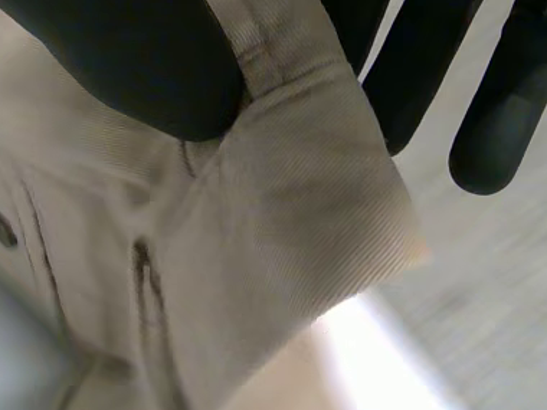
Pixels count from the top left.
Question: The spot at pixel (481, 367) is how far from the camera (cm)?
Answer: 60.2 centimeters

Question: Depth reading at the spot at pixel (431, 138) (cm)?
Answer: 60.6 centimeters

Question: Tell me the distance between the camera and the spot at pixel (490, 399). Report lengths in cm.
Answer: 60.0 centimeters

